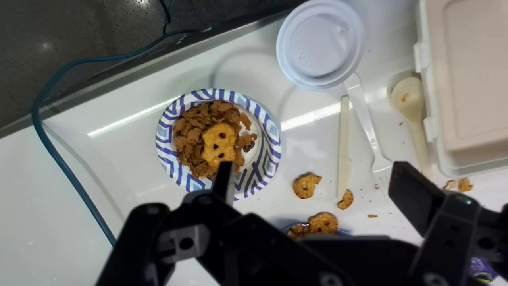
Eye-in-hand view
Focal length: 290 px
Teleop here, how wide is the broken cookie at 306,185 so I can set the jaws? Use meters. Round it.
About 0.03 m.

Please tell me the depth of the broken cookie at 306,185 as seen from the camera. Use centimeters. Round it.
About 40 cm.

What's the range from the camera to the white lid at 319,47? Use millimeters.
About 321 mm.

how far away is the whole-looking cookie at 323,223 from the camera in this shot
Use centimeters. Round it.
About 42 cm.

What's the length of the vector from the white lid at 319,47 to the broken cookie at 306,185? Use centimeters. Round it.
About 18 cm.

